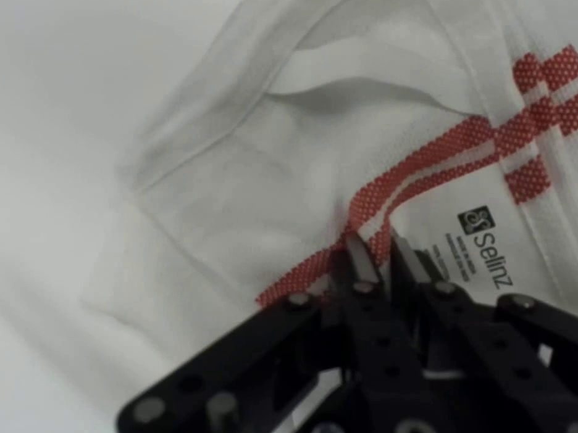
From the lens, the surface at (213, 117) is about 17.2 cm away.
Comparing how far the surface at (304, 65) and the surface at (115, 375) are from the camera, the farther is the surface at (115, 375).
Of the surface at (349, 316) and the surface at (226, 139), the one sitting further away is the surface at (226, 139).
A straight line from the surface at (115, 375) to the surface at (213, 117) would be 11.9 cm long.
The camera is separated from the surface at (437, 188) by 16.9 cm.
